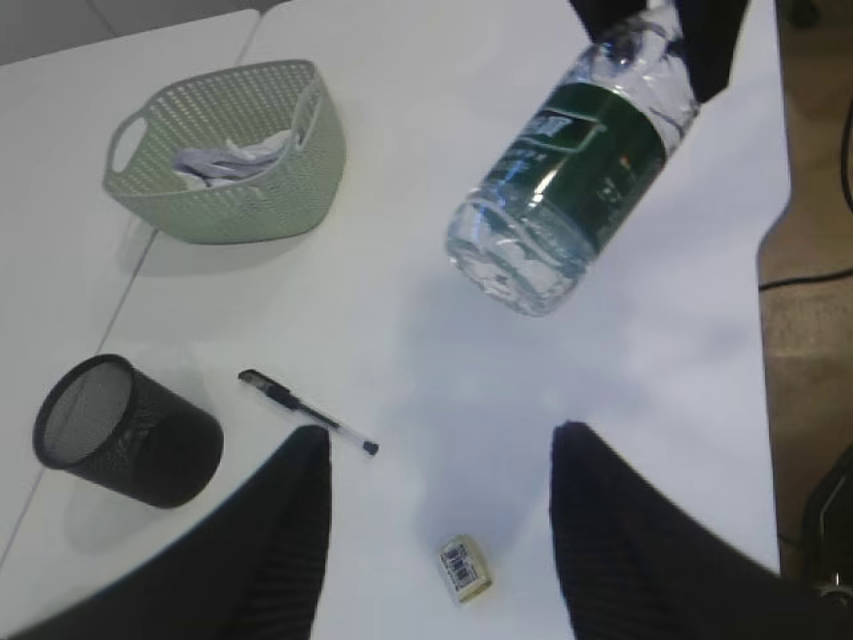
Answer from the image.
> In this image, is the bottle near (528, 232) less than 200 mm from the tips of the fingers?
Yes
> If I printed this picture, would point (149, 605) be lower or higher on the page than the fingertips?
Lower
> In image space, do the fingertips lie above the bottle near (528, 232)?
No
